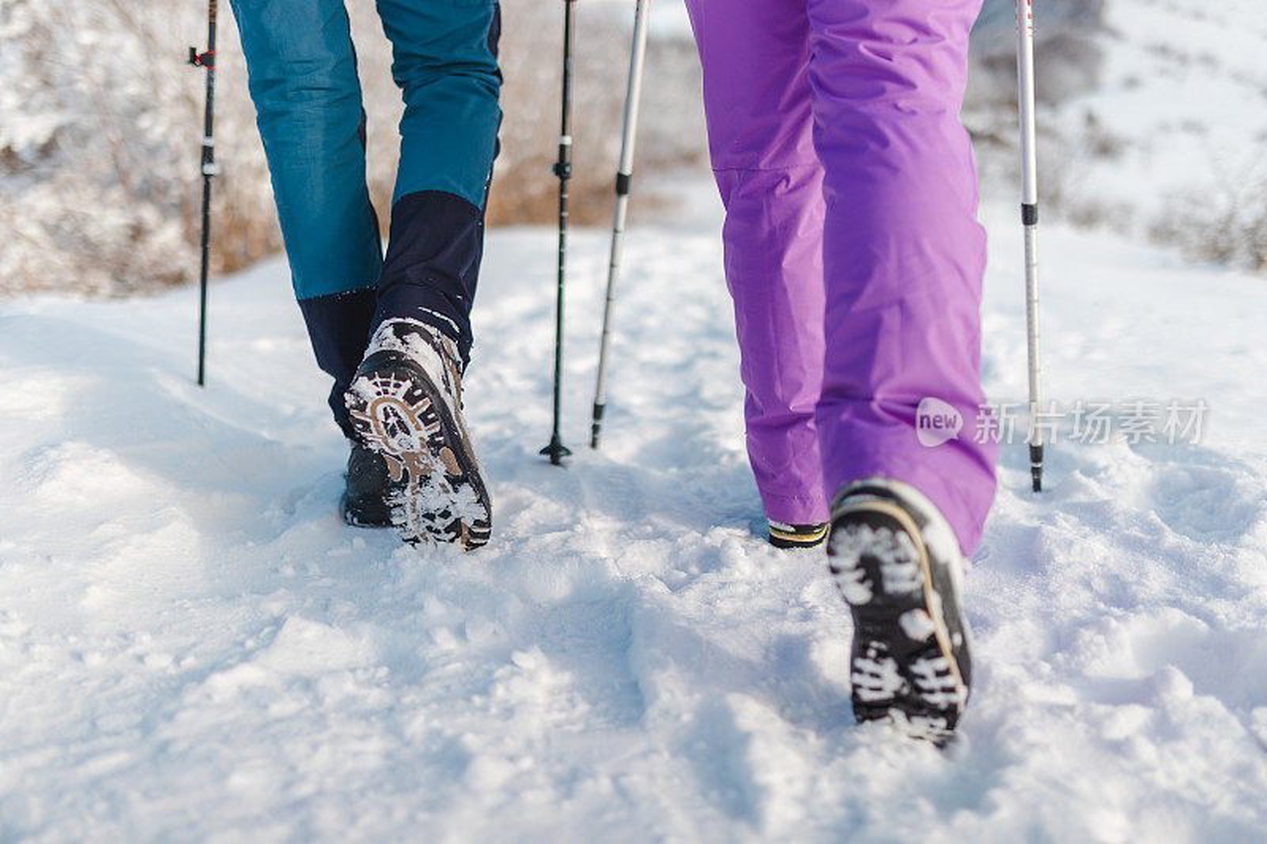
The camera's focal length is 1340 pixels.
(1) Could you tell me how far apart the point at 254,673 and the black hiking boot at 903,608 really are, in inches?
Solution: 26.8 in
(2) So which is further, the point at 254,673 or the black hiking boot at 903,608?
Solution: the point at 254,673
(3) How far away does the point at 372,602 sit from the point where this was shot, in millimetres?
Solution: 1616 mm
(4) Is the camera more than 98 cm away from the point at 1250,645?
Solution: yep
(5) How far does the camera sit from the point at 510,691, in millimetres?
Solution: 1399 mm
